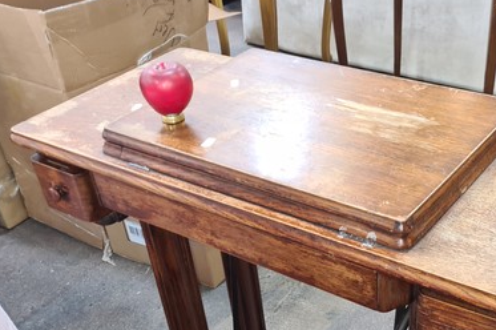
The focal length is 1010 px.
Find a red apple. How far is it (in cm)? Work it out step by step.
Location: (166, 89)
Edges: (156, 63), (181, 121)
Size in pixels = sqrt((181 - 156)^2 + (121 - 63)^2) = 63 px
Real size: about 8.9 cm
Distance = focal length * real size / size in pixels = 1010 * 8.9 / 63 = 142.7 cm
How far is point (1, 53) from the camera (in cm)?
223.3
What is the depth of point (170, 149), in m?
1.41
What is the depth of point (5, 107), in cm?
240.5
